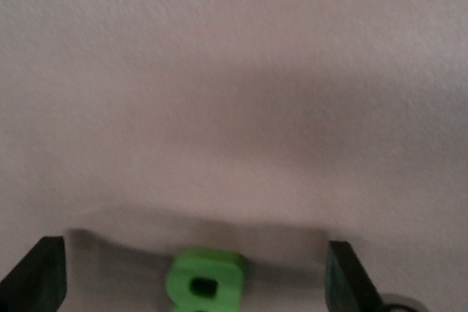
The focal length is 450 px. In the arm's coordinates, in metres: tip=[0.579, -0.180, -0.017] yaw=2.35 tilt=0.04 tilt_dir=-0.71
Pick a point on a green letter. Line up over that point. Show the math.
Green letter: pixel (203, 294)
Spot straight below the gripper: (196, 261)
Error right in the image ≈ 0.004 m
Error up in the image ≈ -0.004 m
Image right, in the arm's axes = (cos(yaw), sin(yaw)) = (cos(2.35), sin(2.35)) = (-0.703, 0.711)
Image up, in the arm's axes = (-sin(yaw), cos(yaw)) = (-0.711, -0.703)
Move = error right · image right + error up · image up = 0.004 · (-0.703, 0.711) + (-0.004) · (-0.711, -0.703) = (0.000, 0.006) m
Target = tip + move = (0.579, -0.180) + (0.000, 0.006) = (0.579, -0.174) m
Distance to move = √(0.000² + 0.006²) = 0.006 m
Lined up already (within 0.02 m)? 0.006 < 0.02, so yes
